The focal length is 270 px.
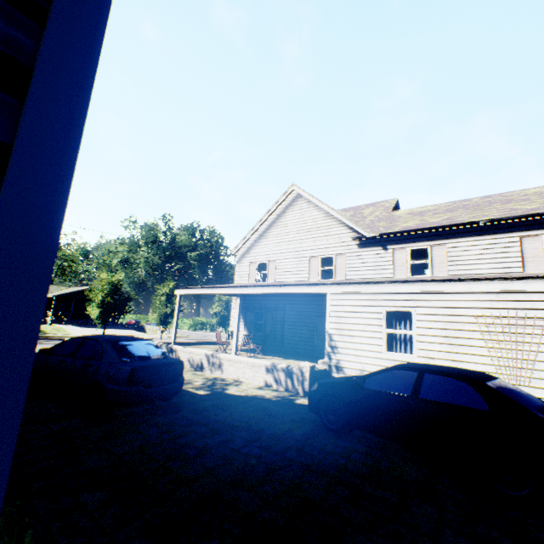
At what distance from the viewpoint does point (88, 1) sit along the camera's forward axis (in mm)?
823

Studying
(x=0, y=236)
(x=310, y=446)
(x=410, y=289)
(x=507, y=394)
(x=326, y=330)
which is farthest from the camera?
(x=326, y=330)

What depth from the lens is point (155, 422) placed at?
19.2 feet

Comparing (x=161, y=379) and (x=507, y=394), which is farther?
(x=161, y=379)

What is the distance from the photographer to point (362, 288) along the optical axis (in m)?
10.0

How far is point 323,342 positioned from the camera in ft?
52.2

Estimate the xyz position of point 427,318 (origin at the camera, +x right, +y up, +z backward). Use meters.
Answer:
(4.95, -1.48, -8.67)

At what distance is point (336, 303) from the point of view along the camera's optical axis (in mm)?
10539

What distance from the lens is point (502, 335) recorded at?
7.52 m

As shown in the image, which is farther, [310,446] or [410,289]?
[410,289]

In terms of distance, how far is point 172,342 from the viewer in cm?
1616

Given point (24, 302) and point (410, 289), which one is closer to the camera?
point (24, 302)

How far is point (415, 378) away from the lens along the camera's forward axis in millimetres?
5207

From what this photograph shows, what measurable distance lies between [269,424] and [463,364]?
19.6ft

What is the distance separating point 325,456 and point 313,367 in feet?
14.4

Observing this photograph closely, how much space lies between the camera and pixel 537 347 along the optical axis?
279 inches

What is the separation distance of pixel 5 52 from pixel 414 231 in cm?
1527

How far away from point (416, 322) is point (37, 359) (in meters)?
11.0

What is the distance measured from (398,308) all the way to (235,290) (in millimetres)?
7653

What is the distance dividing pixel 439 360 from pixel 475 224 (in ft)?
24.7

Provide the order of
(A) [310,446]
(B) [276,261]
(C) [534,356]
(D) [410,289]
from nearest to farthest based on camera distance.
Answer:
(A) [310,446] → (C) [534,356] → (D) [410,289] → (B) [276,261]

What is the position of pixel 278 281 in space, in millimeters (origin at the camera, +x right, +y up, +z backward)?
(434, -665, -18516)

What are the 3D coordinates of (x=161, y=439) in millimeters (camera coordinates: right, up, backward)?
(-2053, -3116, -5074)
